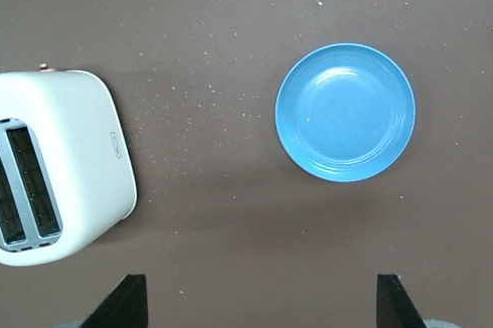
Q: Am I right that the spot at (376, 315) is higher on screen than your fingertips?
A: No.
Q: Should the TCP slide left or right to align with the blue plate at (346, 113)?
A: Right.
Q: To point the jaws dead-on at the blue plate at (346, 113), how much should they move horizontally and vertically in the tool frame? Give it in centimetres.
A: Right: 9.5 cm, up: 5.8 cm.
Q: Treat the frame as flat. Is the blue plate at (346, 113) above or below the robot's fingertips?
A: Above.
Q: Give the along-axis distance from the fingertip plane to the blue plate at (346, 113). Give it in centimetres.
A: ~41.0 cm.
